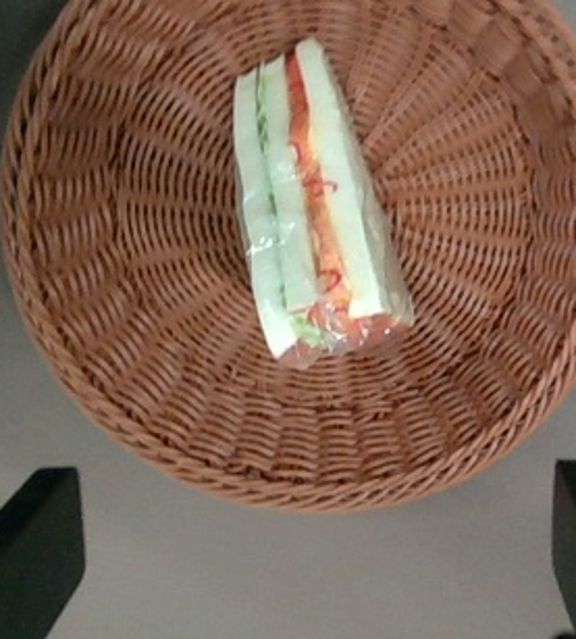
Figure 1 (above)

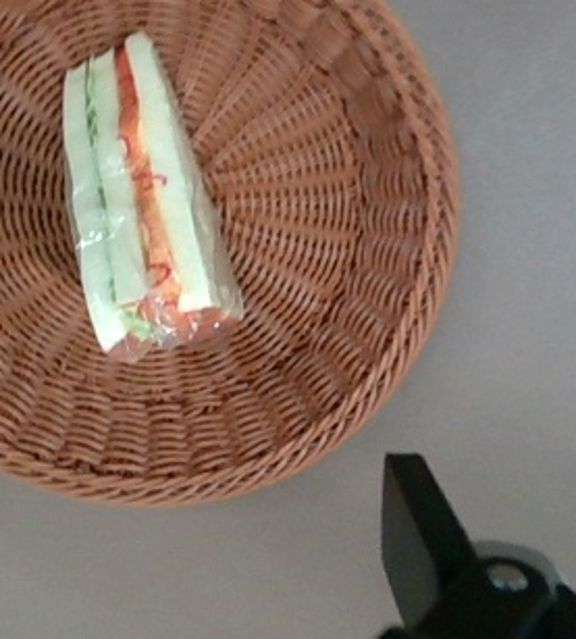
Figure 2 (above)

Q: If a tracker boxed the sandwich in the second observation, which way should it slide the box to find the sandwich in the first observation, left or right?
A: right
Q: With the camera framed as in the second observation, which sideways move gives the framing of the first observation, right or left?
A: left
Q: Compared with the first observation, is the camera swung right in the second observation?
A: yes
